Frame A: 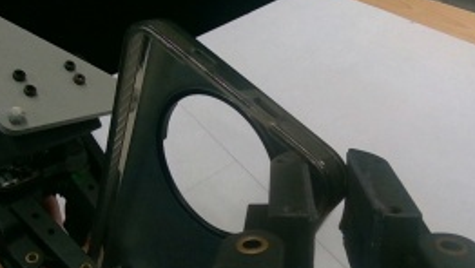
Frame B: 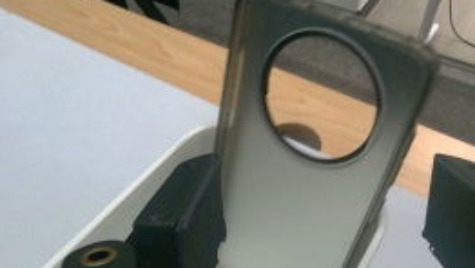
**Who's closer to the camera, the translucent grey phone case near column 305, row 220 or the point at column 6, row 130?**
the translucent grey phone case near column 305, row 220

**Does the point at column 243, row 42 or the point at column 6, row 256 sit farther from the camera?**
the point at column 6, row 256

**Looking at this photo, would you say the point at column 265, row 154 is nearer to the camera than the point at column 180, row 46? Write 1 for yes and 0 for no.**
1

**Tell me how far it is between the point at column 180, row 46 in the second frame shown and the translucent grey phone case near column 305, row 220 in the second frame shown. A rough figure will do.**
about 13 inches

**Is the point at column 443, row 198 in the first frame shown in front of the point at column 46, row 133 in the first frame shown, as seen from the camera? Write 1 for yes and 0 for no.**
0

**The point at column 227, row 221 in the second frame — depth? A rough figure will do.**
about 8 inches

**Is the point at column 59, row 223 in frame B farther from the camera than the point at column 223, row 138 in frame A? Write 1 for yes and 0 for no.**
0

